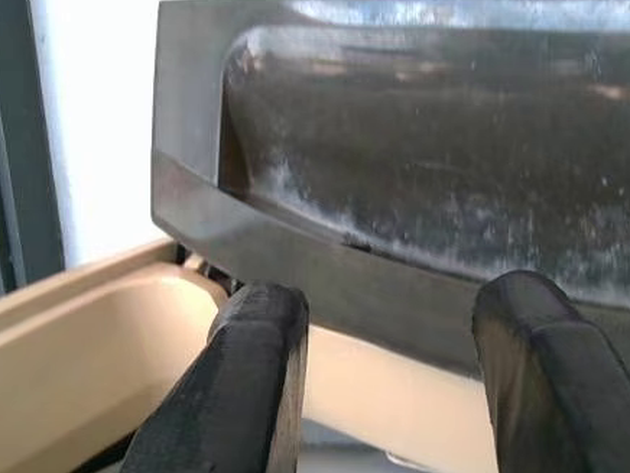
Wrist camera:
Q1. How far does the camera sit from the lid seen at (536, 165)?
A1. 26 centimetres

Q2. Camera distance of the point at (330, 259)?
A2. 31 centimetres

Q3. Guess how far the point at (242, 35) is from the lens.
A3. 32 centimetres

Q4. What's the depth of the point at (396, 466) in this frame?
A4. 36 centimetres

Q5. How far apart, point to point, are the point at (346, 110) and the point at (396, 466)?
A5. 22 centimetres

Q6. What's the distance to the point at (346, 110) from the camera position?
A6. 30 centimetres

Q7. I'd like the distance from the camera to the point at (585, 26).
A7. 23 centimetres

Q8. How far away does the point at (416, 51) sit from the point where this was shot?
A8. 27 centimetres

